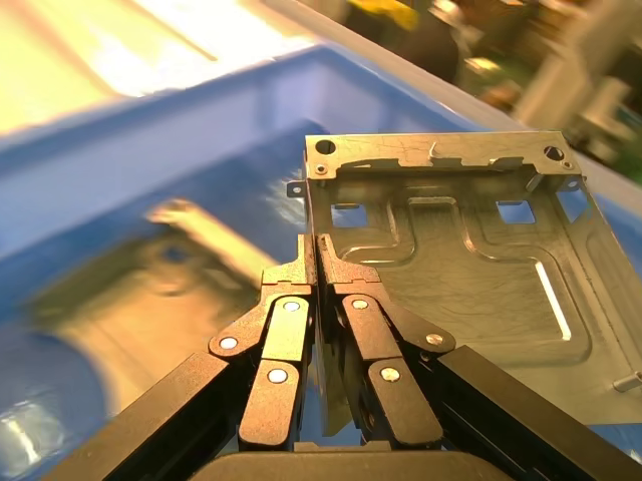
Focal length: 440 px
Operator: Is the blue bin at 65,199 at a shallower depth than pixel 151,22?
Robot: yes
Operator: What depth would a depth sensor at the camera report for pixel 48,23? Tell me briefly.
Robot: 0.443 m.
Operator: Which is nearer to us in this shot, pixel 54,207 or pixel 430,185? Tell me briefly.
Robot: Pixel 430,185, it seems.
Operator: Say how far the blue bin at 65,199 is from pixel 135,30. Tell me briefly.
Robot: Around 0.292 m.
Operator: Find which of pixel 27,70 and pixel 135,30 lies farther from the camera. Tell me briefly.
Robot: Pixel 135,30 is more distant.
